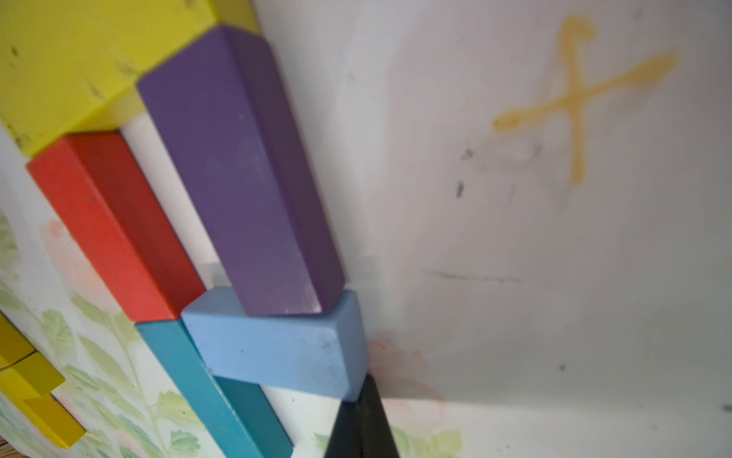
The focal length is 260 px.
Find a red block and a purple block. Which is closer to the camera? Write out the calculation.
Red block: pixel (87, 175), depth ~ 7.3 cm
Purple block: pixel (214, 97), depth ~ 5.2 cm
Compare the depths: 5.2 < 7.3
Answer: purple block
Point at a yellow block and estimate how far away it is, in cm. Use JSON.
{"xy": [77, 50], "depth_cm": 5.7}
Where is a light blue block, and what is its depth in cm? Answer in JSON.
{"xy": [306, 352], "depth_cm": 7.3}
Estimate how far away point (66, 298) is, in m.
0.15
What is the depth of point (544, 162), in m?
0.05
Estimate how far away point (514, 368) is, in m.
0.07
